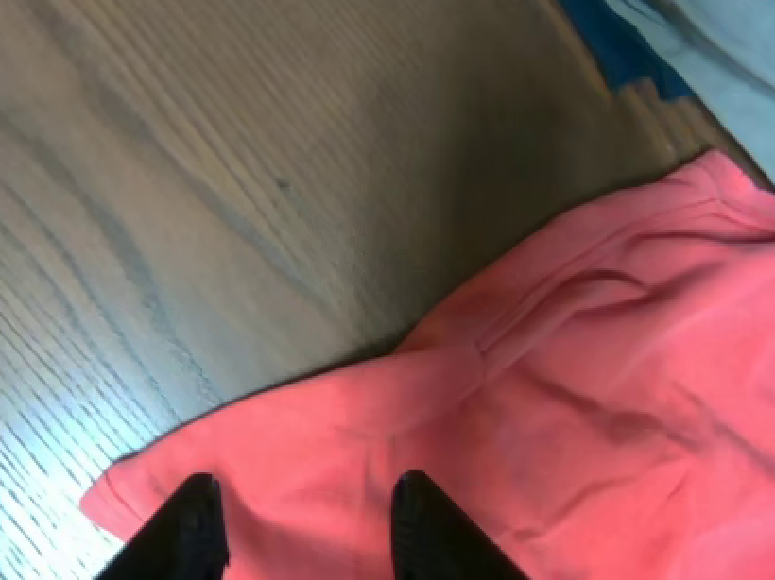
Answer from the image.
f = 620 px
Q1. Forward distance along the tool axis, fingertips to the red cloth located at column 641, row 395?
A1. 17.8 centimetres

Q2. How far is the red cloth displaced sideways from the gripper fingers?
A2. right: 16.5 centimetres

